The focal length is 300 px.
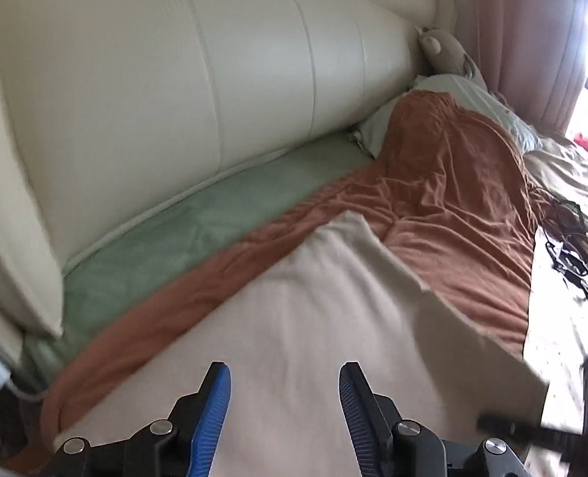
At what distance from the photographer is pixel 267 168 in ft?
1.78

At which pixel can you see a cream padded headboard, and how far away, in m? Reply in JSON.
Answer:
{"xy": [180, 96], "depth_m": 0.313}

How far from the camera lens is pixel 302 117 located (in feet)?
1.71

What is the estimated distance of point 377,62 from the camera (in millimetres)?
655

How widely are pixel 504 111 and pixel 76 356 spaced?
1.11 m

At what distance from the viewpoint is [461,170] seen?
57.9 cm

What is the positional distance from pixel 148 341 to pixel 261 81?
14.64 inches

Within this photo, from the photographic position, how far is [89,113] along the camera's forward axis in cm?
23.2

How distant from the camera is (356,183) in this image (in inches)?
21.23

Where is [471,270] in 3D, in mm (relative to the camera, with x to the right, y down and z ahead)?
(282, 40, 422)

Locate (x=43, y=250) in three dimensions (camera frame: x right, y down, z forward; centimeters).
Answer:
(-23.8, -0.1, 21.9)

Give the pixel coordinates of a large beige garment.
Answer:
(305,318)

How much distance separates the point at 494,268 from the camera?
42.9 cm

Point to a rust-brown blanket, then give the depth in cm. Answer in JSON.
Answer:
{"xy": [453, 195], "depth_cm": 55.7}

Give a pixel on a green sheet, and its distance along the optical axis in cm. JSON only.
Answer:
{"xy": [190, 225], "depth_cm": 40.2}

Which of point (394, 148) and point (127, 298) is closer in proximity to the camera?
point (127, 298)

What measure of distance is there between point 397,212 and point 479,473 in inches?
18.50

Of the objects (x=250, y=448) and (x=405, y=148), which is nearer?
(x=250, y=448)

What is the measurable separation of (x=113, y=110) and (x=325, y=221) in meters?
0.31

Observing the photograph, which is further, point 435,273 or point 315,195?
point 315,195

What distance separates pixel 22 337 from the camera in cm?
21.2
